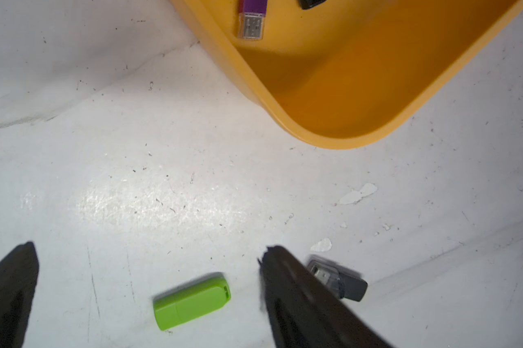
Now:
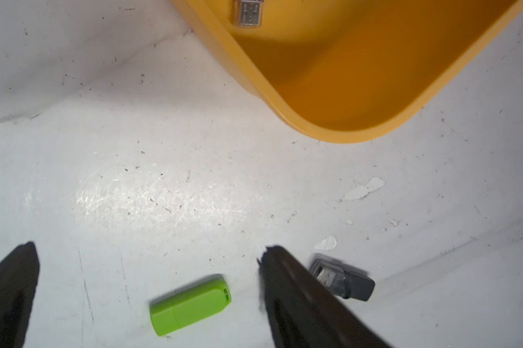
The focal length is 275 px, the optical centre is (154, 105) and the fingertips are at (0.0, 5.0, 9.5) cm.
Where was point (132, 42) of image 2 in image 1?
[143, 51]
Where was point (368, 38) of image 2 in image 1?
[362, 52]
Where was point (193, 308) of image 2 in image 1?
[194, 304]
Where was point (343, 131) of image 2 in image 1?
[337, 138]
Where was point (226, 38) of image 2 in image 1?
[229, 49]
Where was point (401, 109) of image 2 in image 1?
[391, 118]
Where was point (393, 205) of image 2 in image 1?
[386, 210]
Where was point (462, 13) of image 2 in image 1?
[449, 30]
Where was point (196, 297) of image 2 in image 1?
[197, 294]
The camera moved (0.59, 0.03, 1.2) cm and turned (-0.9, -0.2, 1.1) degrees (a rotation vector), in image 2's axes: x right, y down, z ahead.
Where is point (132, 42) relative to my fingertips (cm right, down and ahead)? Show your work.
Match in image 1: (143, 51)
Lens distortion: small
With the camera's turn undone = (143, 51) rotated by (0.9, 0.2, -1.1) degrees = (143, 47)
Shift in x = 143 − 132 = 11 px
Pixels from centre = 143 − 154 = -11 px
Depth = (focal length × move right − pixels from centre × move ahead) / shift = (275 × 0.59 − (-11) × 1.2) / 11 = (162.25 − (-13.2)) / 11 = 175.45 / 11 = 15.9 cm
Right of the camera ≈ -1.3 cm
Down from the camera ≈ -3.4 cm
Offset = (right, down, depth) − fingertips = (-1.3, -3.4, 15.9) − (0.0, 5.0, 9.5) = (-1.3, -8.4, 6.4) cm
If I closed now, would that point be between the fingertips? no
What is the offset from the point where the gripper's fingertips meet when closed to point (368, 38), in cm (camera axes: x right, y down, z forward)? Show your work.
Match in image 1: (362, 52)
Lens distortion: small
With the camera's turn undone = (362, 52) rotated by (0.9, 0.2, -1.1) degrees = (363, 43)
Shift in x = 363 − 368 = -5 px, too small to triangulate
Depth ≈ 17.3 cm
Right of the camera ≈ 13.5 cm
Down from the camera ≈ -4.0 cm
Offset = (right, down, depth) − fingertips = (13.5, -4.0, 17.3) − (0.0, 5.0, 9.5) = (13.5, -9.0, 7.8) cm
If I closed now, would that point be between the fingertips? no
